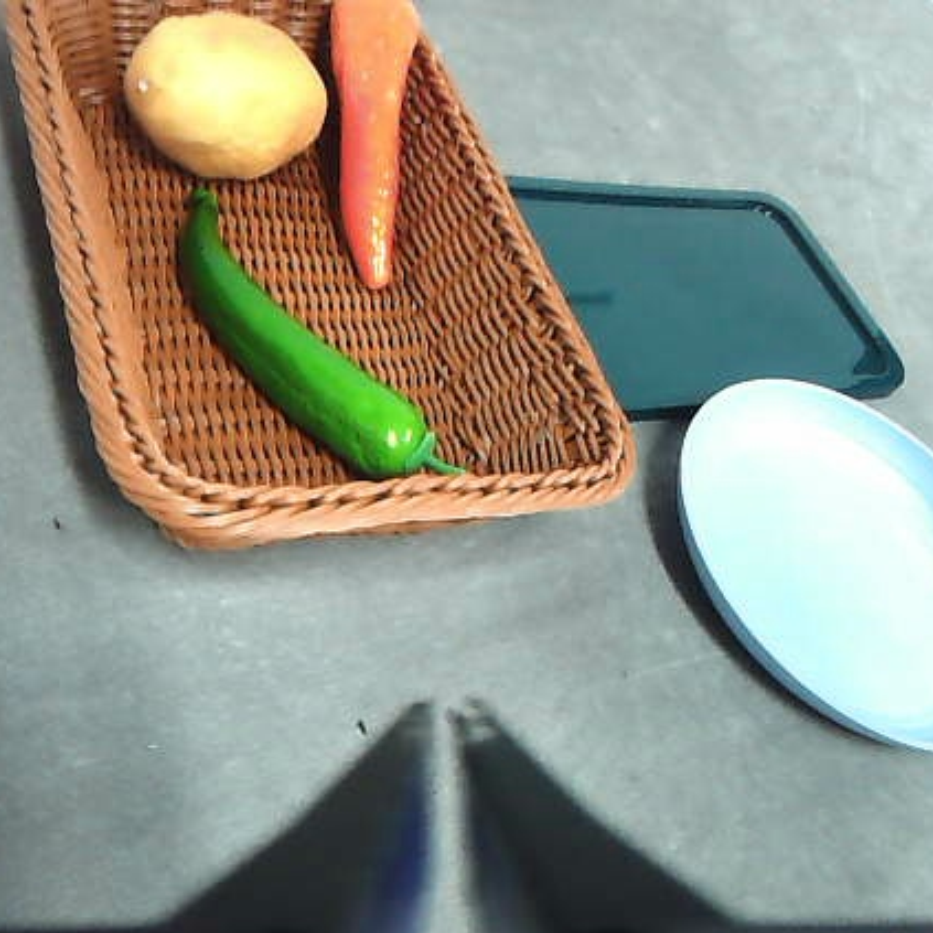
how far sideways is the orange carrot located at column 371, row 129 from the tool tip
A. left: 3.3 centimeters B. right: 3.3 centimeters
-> A
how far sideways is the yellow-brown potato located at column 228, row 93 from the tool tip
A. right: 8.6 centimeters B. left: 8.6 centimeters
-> B
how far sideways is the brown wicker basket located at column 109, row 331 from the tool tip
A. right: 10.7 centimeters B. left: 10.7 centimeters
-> B
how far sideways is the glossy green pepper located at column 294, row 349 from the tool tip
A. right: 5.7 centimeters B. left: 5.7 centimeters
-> B
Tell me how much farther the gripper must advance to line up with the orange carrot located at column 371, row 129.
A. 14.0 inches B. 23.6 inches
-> A
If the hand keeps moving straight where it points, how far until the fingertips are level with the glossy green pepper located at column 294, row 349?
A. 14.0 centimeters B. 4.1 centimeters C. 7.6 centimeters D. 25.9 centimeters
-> D
